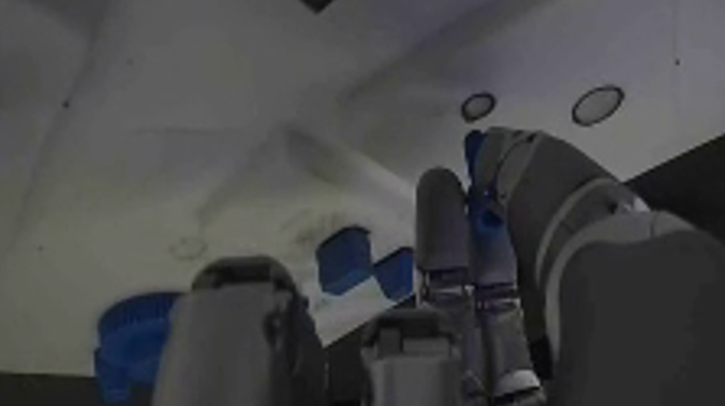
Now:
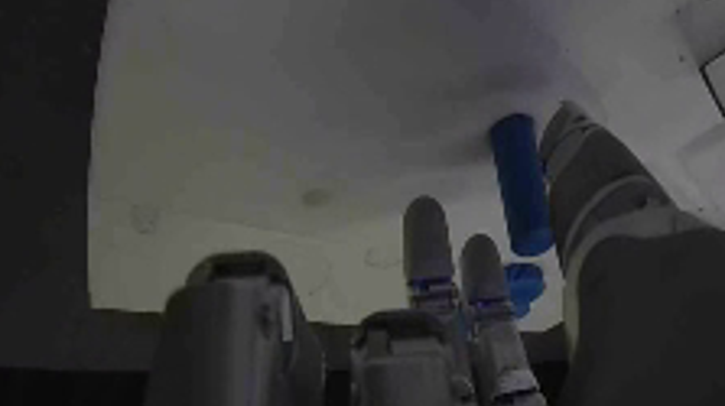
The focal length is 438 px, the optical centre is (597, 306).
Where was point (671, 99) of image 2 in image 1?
[264, 1]
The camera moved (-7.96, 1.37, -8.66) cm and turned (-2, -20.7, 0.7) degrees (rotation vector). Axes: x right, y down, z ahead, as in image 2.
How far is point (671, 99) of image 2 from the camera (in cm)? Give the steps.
Match in image 1: (264, 1)
Lens distortion: too large to triangulate
Depth ~ 18.2 cm
